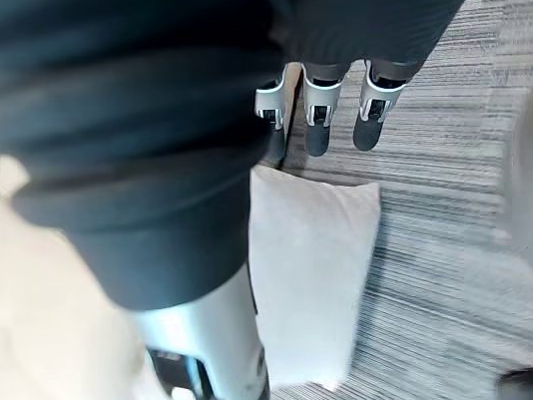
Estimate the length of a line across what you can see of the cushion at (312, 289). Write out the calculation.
True size ≈ 35.1 cm
Endpoints: (310, 382), (316, 182)
Size in pixels = √((316 - 310)² + (382 - 182)²) = 200 px
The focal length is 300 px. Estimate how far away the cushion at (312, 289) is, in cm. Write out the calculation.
Depth = focal length · true size / size in pixels = 300 · 35.1 / 200 = 52.6 cm
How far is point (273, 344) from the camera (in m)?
0.446
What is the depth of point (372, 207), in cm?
59.9
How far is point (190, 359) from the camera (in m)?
0.065
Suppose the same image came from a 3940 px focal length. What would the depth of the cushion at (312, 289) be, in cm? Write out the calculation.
Depth = focal length · true size / size in pixels = 3940 · 35.1 / 200 = 691.5 cm
